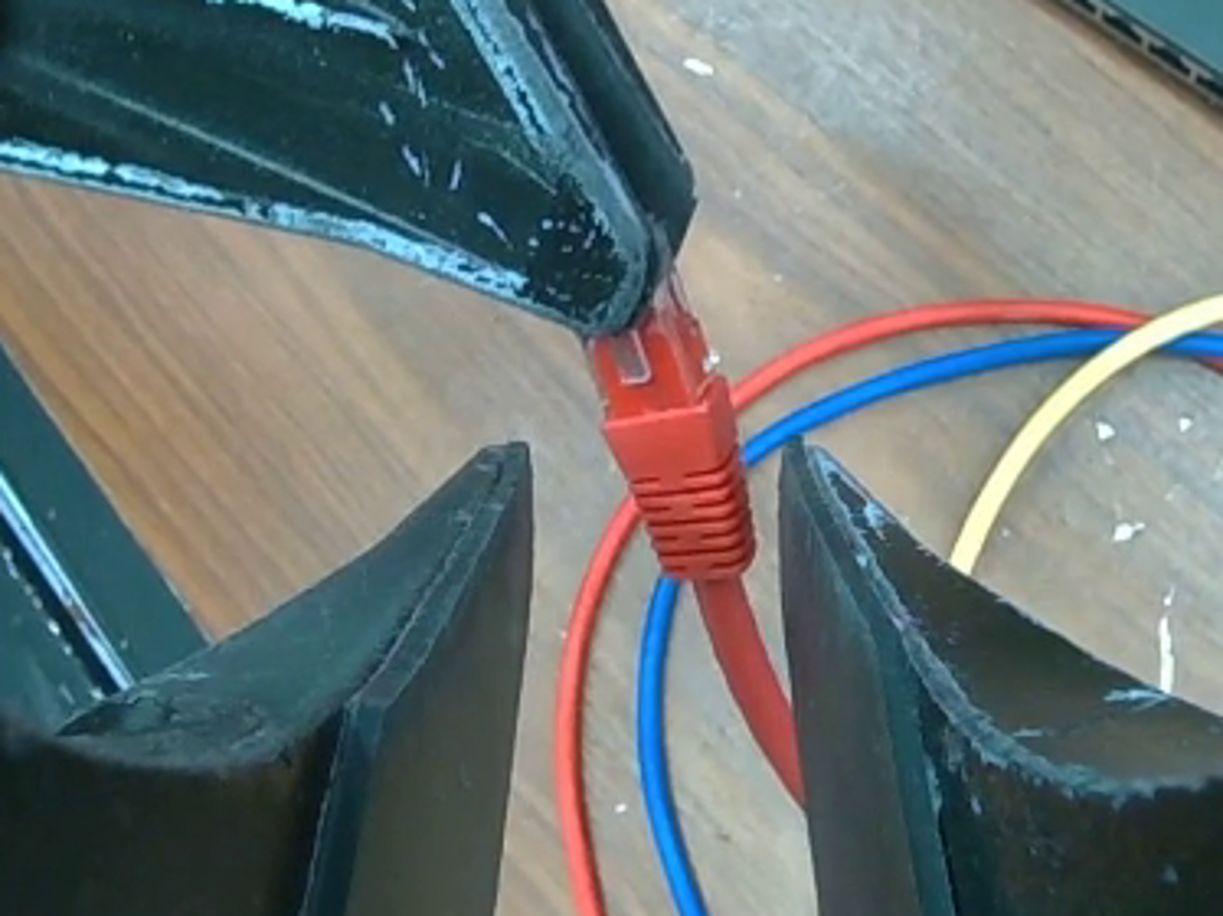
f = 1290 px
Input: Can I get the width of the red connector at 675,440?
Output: approx. 1.4 cm
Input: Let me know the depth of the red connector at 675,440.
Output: approx. 14.2 cm
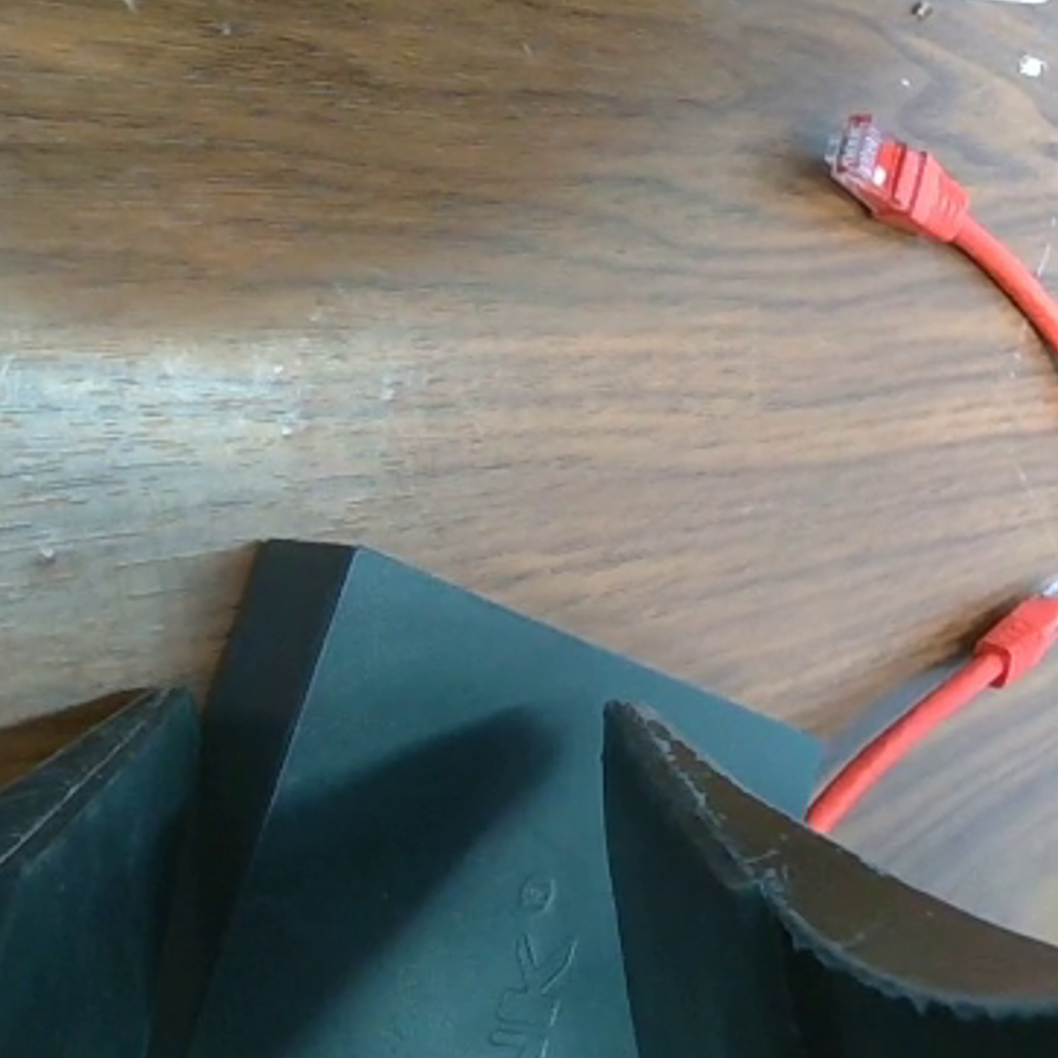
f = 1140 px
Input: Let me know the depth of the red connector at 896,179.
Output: approx. 22.2 cm
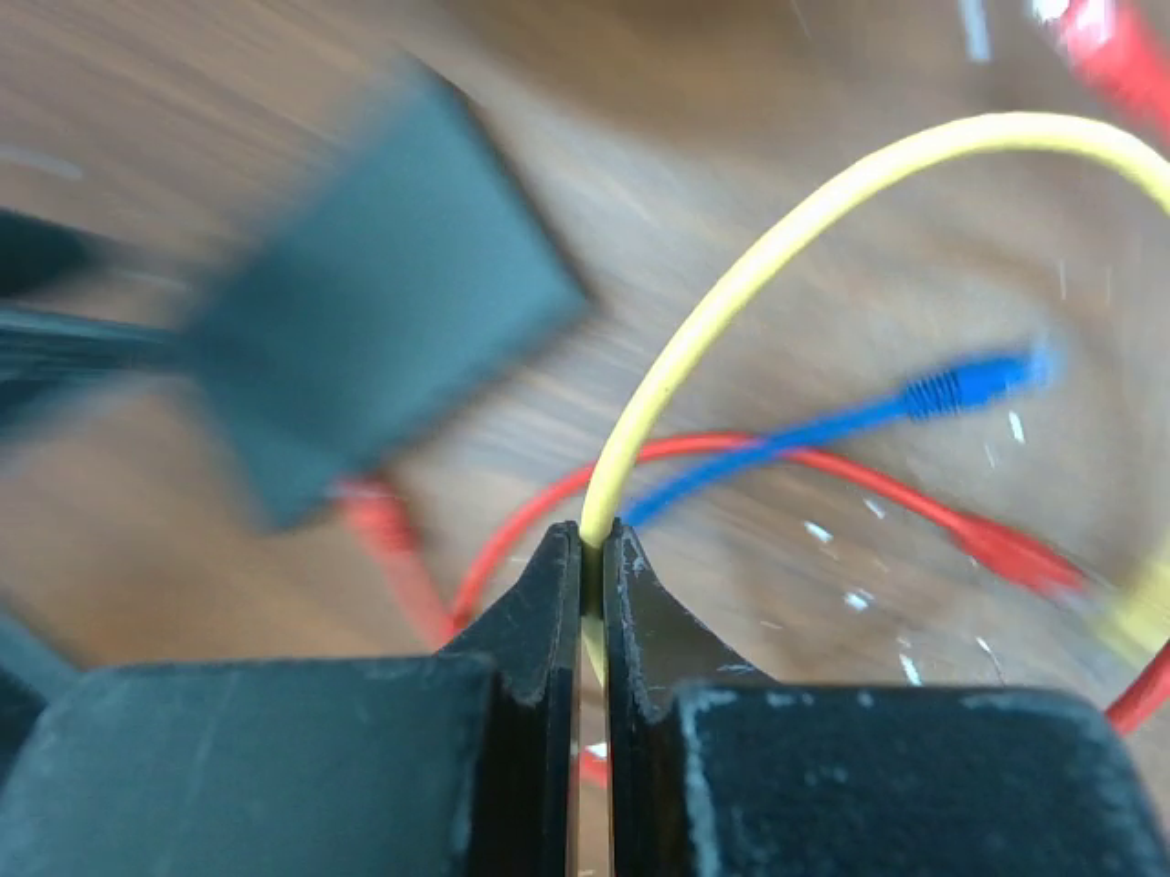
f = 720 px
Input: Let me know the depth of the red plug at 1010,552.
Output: approx. 22.4 cm
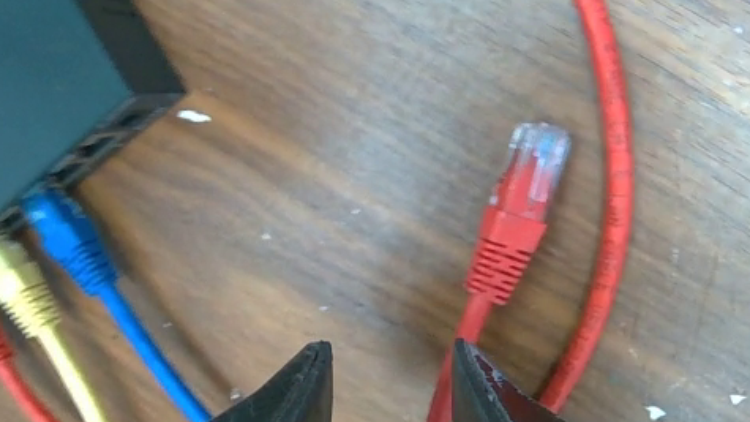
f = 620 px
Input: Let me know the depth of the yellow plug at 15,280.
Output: approx. 19.7 cm
